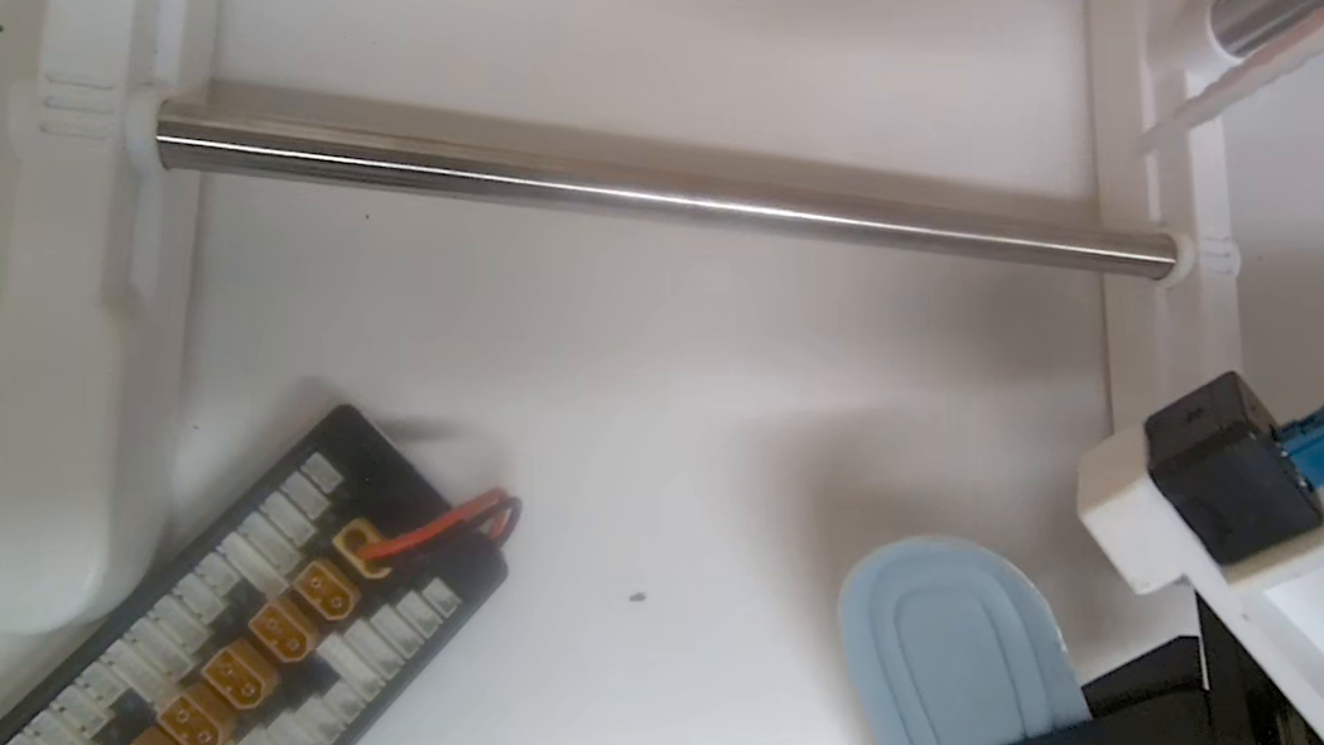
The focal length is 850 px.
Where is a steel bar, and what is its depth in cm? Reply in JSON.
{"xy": [203, 140], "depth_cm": 22.2}
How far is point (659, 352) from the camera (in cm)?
28.9
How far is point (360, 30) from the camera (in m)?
0.271
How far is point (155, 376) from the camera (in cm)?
22.2
